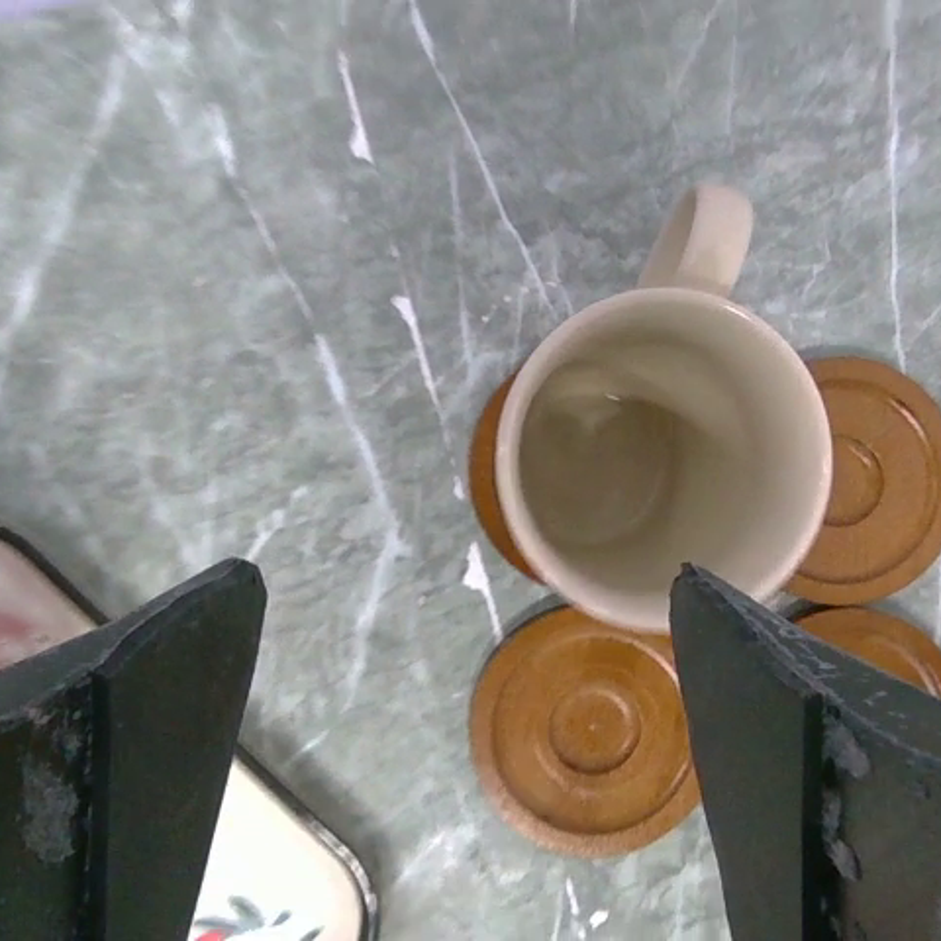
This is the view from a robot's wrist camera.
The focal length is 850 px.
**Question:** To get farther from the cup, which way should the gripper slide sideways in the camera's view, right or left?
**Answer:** left

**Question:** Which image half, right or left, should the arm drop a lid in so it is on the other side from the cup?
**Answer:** left

